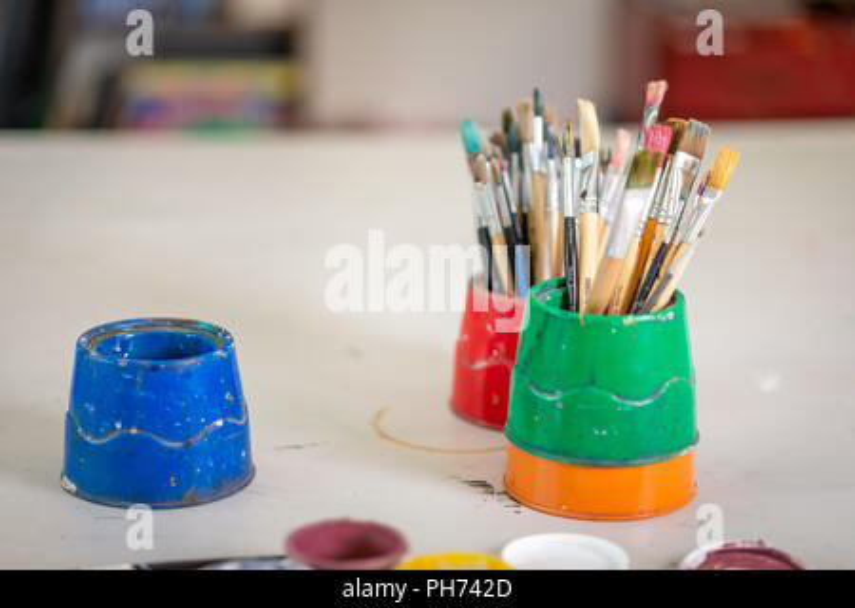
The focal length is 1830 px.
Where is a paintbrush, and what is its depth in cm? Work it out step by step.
Location: (588, 198)
Opposite edges: (586, 310), (588, 101)
Size in pixels = sqrt((588 - 586)^2 + (310 - 101)^2) = 209 px
True size ≈ 10.6 cm
Depth = focal length * true size / size in pixels = 1830 * 10.6 / 209 = 92.8 cm
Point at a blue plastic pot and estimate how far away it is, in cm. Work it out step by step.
Location: (156, 415)
Opposite edges: (149, 504), (166, 320)
Size in pixels = sqrt((166 - 149)^2 + (504 - 320)^2) = 185 px
True size ≈ 9.3 cm
Depth = focal length * true size / size in pixels = 1830 * 9.3 / 185 = 92.0 cm
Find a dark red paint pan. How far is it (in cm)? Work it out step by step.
Location: (346, 546)
Opposite edges: (285, 544), (405, 546)
Size in pixels = sqrt((405 - 285)^2 + (546 - 544)^2) = 120 px
True size ≈ 5.8 cm
Depth = focal length * true size / size in pixels = 1830 * 5.8 / 120 = 88.5 cm
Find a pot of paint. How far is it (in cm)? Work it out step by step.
Location: (601, 411)
Opposite edges: (561, 280), (610, 517)
Size in pixels = sqrt((610 - 561)^2 + (517 - 280)^2) = 242 px
True size ≈ 12.2 cm
Depth = focal length * true size / size in pixels = 1830 * 12.2 / 242 = 92.3 cm
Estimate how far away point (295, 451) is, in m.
1.00
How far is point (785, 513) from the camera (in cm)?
92.6
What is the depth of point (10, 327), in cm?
118.3
